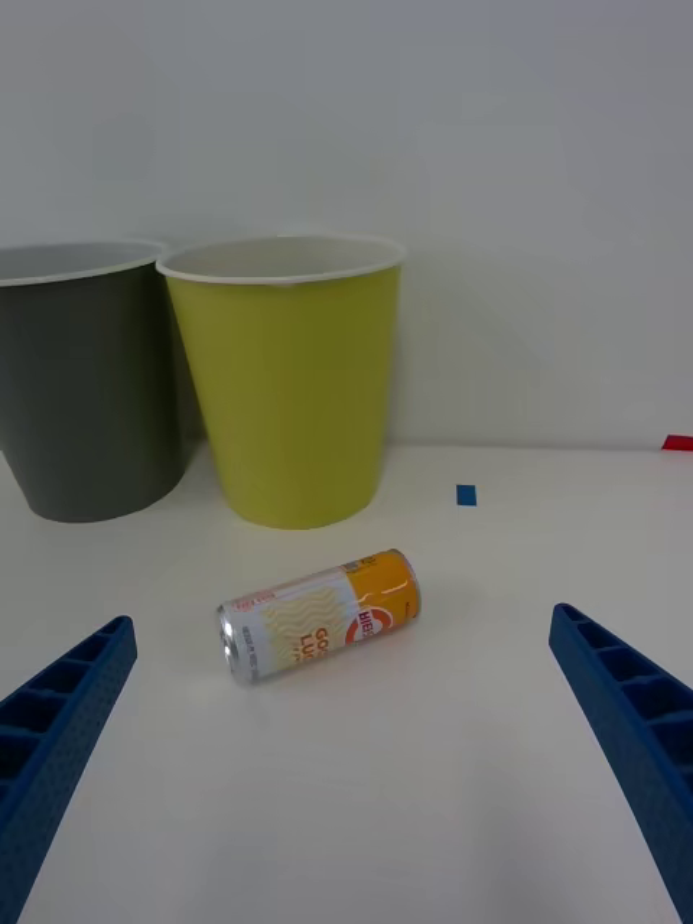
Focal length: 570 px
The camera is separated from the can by 0.367 meters.
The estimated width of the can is 0.053 meters.
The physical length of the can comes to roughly 0.134 meters.
